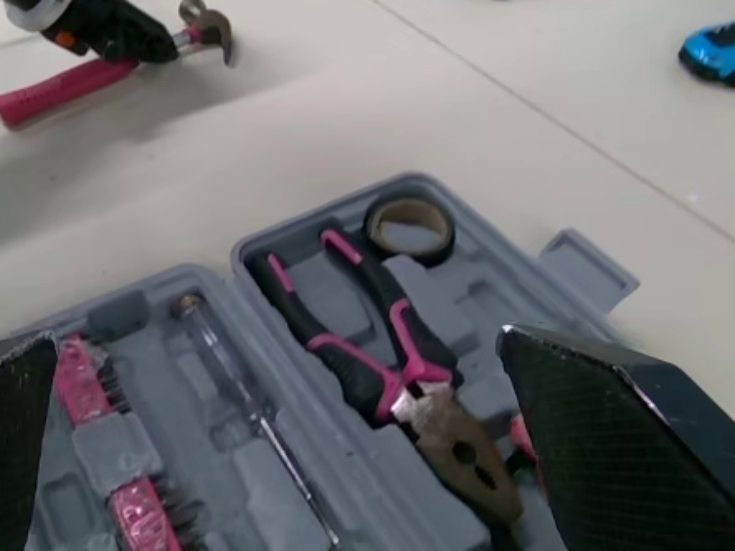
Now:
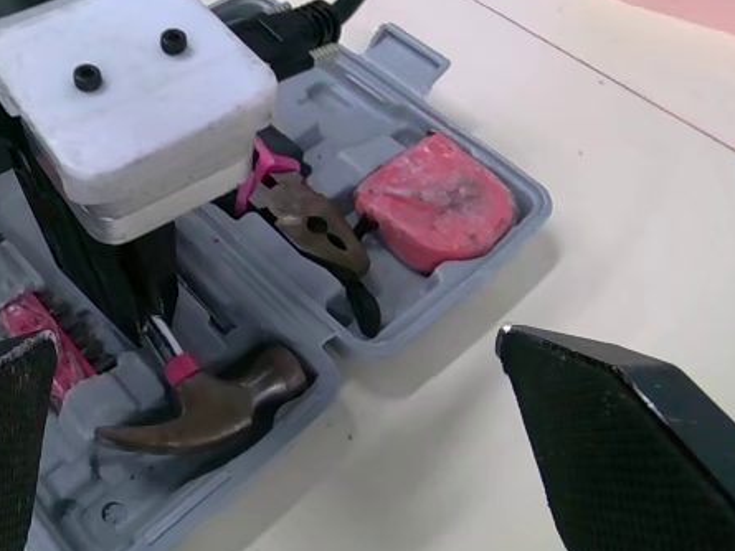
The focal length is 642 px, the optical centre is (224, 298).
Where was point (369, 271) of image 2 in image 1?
[520, 519]
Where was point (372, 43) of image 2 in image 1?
[549, 247]
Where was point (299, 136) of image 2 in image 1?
[455, 341]
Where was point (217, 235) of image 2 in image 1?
[351, 447]
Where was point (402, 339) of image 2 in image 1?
out of view
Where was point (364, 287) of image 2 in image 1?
[512, 538]
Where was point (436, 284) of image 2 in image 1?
out of view
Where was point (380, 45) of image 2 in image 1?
[558, 250]
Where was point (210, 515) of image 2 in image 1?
out of view
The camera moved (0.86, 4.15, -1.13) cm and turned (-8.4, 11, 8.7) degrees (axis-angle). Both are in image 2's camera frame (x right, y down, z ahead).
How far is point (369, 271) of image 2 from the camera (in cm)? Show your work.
In image 1: (520, 519)
Lens distortion: small
Without the rotation = (520, 519) rotated by (8.4, -11, -8.7) degrees = (394, 374)
Parallax in y = 374 − 271 = 103 px
Pixels from centre = 374 − 298 = 76 px
Depth = (focal length × move down − pixels from centre × move ahead) ÷ parallax = (642 × 4.15 − 76 × (-1.13)) ÷ 103 = (2664.3 − (-85.88)) ÷ 103 = 2750.18 ÷ 103 = 26.7 cm
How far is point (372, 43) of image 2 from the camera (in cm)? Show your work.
In image 1: (549, 247)
Lens distortion: small
Without the rotation = (549, 247) rotated by (8.4, -11, -8.7) degrees = (395, 120)
Parallax in y = 120 − 43 = 77 px
Pixels from centre = 120 − 298 = -178 px
Depth = (focal length × move down − pixels from centre × move ahead) ÷ parallax = (642 × 4.15 − (-178) × (-1.13)) ÷ 77 = (2664.3 − 201.14) ÷ 77 = 2463.16 ÷ 77 = 32.0 cm
